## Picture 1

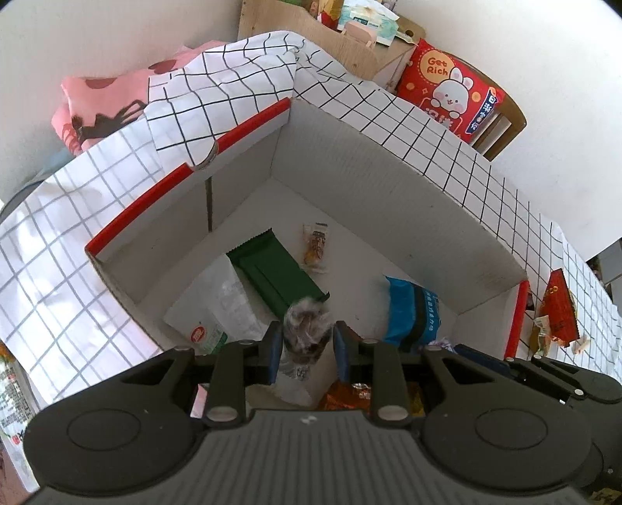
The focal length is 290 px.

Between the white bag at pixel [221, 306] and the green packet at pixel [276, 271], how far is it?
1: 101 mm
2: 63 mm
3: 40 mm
2
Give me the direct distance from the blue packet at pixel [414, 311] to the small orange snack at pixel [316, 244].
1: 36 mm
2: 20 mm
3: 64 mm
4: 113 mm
4
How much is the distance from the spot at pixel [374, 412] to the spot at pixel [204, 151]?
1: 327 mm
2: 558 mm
1
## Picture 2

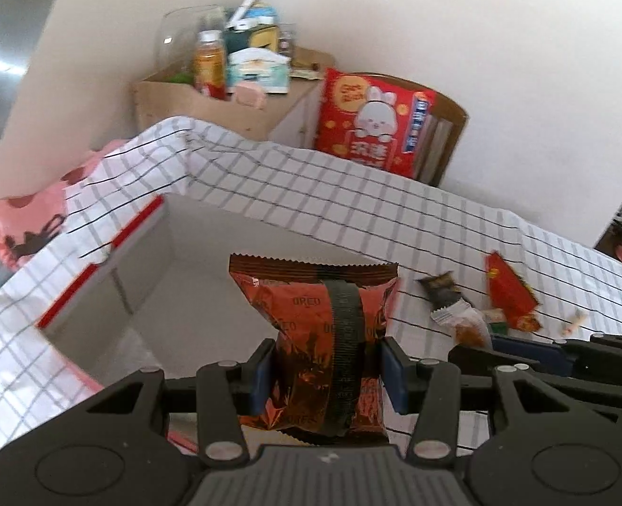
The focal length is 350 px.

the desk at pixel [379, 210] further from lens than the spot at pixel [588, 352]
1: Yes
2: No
1
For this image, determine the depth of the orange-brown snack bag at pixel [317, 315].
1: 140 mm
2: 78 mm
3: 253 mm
1
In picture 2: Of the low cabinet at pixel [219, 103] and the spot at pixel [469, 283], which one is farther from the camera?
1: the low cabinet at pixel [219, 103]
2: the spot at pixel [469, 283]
1
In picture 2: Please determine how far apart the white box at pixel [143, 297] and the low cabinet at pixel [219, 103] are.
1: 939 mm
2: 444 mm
2
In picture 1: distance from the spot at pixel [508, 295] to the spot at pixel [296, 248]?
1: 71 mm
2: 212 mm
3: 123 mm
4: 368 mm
2
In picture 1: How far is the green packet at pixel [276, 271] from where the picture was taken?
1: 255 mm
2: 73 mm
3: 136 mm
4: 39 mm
1
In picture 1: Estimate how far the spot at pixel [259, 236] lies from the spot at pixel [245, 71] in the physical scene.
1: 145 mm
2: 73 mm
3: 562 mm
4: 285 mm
4
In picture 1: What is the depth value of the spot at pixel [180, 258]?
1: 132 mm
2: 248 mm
2
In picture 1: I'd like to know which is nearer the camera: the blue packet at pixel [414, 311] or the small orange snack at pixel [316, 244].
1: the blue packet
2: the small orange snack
1
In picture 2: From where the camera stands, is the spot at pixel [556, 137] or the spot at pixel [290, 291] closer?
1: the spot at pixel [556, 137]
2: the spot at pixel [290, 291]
2
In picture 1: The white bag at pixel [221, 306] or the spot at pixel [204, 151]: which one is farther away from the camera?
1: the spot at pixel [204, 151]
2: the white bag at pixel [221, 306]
1
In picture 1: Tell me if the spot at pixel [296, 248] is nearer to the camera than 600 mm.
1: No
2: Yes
2
